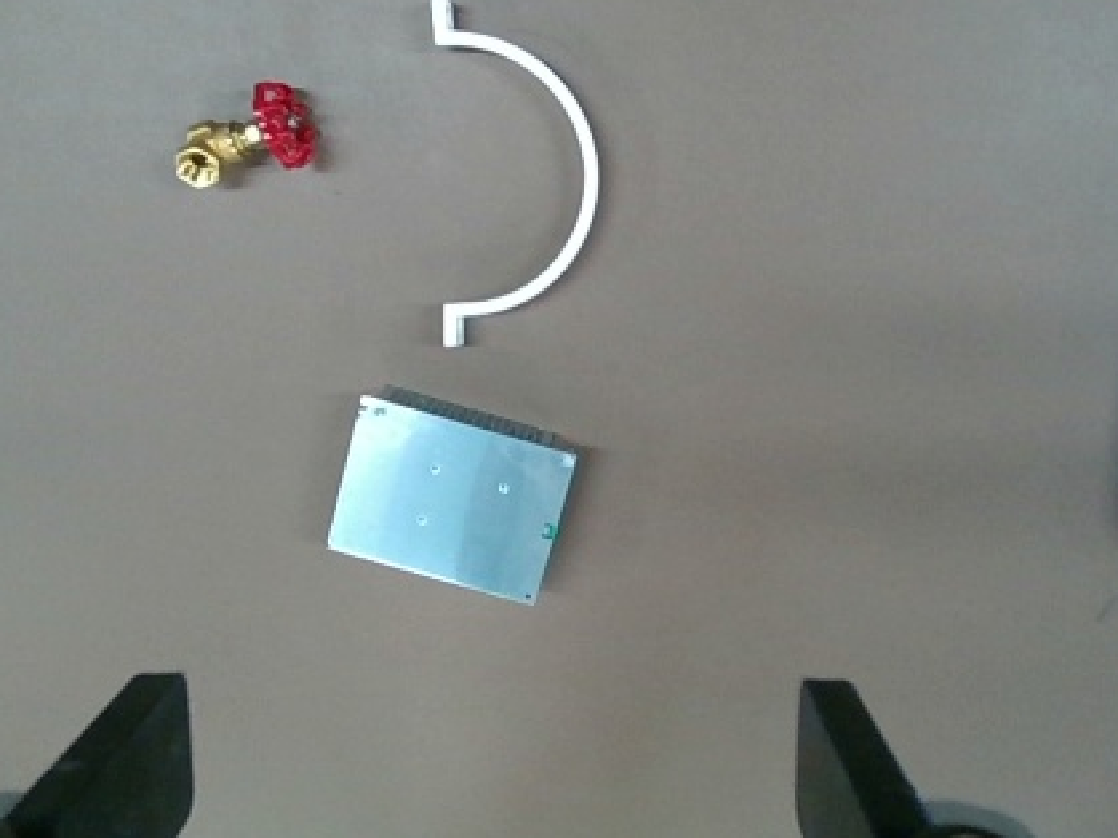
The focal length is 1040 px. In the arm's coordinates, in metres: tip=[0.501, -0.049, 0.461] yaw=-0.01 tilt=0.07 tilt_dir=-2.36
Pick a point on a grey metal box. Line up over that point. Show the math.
Grey metal box: pixel (457, 495)
Spot straight below the gripper: (580, 340)
Error right in the picture ~ -0.072 m
Error up in the picture ~ -0.087 m
Picture right, in the arm's axes = (cos(yaw), sin(yaw)) = (cos(-0.01), sin(-0.01)) = (1.000, -0.010)
Picture up, in the arm's axes = (-sin(yaw), cos(yaw)) = (0.010, 1.000)
Move = error right * picture right + error up * picture up = -0.072 * (1.000, -0.010) + (-0.087) * (0.010, 1.000) = (-0.073, -0.086) m
New position = tip + move = (0.501, -0.049) + (-0.073, -0.086) = (0.428, -0.135) m
Length of the move = sqrt((-0.073)**2 + (-0.086)**2) = 0.113 m
Lined up before moving (within 0.02 m)? 0.113 >= 0.02, so no
